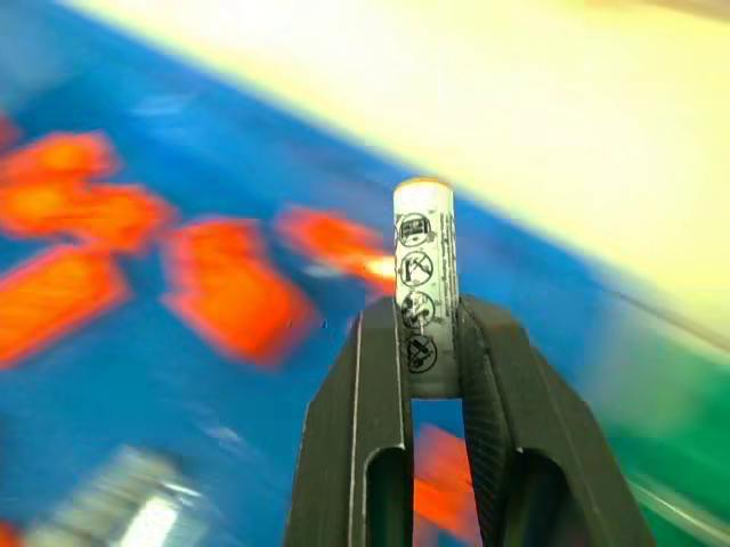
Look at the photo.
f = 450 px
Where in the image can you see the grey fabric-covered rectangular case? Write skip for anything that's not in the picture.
skip
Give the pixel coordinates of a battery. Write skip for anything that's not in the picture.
424,286
